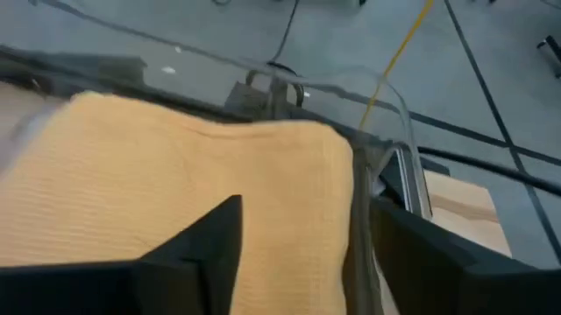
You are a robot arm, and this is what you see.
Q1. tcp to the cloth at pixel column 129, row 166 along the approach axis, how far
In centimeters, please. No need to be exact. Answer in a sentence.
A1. The fingertips would come level with the cloth at pixel column 129, row 166 after a forward move of 6 centimeters.

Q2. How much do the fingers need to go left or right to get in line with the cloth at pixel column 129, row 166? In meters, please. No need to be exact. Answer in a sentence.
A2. To line the gripper up with the cloth at pixel column 129, row 166, it needs to move 0.10 meters to the left.

